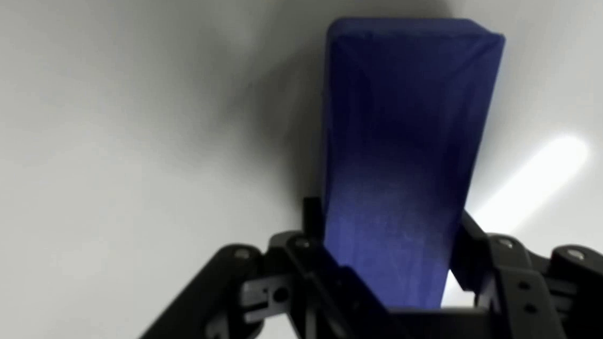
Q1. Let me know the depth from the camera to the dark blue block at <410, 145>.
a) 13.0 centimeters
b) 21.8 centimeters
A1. a

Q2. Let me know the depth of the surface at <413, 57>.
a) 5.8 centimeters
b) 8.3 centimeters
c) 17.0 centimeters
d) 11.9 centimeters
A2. d

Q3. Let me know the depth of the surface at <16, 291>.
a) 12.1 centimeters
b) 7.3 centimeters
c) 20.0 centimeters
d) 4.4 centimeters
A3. c

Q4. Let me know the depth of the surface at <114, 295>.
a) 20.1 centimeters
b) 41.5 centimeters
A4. a

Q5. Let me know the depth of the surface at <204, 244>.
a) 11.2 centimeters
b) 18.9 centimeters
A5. b

